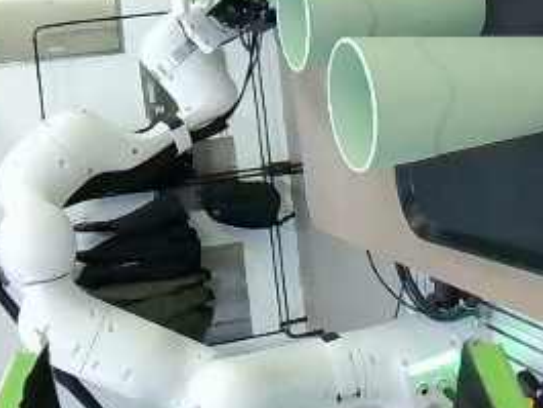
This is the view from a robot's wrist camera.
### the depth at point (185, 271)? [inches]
160.5 inches

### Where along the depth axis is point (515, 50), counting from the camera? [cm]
47.0 centimetres

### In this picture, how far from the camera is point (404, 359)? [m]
0.998 metres

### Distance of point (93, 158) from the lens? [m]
1.110 metres

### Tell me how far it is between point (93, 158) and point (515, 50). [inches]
30.4 inches

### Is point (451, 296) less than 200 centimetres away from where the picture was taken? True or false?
true

